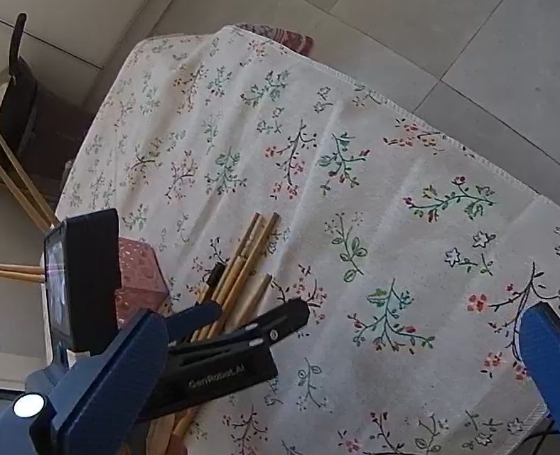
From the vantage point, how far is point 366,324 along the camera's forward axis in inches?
10.14

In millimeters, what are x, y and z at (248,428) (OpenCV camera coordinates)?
(-28, 152, 308)

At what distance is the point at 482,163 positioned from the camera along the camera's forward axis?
0.244 m

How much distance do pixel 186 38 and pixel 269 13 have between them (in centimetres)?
37.5

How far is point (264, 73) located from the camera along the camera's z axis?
1.218ft

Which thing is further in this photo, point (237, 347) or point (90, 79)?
point (90, 79)

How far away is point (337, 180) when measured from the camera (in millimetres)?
290

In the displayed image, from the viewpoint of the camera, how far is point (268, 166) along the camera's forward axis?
0.344m

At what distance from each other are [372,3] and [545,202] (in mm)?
573

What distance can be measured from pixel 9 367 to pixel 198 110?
569 mm

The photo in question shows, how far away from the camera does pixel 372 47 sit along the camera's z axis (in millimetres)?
640

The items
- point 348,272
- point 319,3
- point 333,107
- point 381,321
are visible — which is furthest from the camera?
point 319,3

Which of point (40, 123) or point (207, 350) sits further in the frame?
point (40, 123)

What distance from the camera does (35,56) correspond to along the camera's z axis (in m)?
1.091

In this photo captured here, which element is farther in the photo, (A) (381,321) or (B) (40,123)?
(B) (40,123)

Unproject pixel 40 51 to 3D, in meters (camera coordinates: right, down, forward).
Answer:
(-0.735, -0.496, 1.093)

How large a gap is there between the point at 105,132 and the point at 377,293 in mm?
489

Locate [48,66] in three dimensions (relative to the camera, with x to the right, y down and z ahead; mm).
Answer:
(-722, -463, 1136)

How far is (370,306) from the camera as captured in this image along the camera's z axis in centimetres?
25.8

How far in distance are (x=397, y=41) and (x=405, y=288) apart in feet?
1.625

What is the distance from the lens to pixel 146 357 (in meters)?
0.101

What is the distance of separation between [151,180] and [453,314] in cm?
36.3

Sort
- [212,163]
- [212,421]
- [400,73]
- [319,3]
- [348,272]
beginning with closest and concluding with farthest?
[348,272], [212,421], [212,163], [400,73], [319,3]
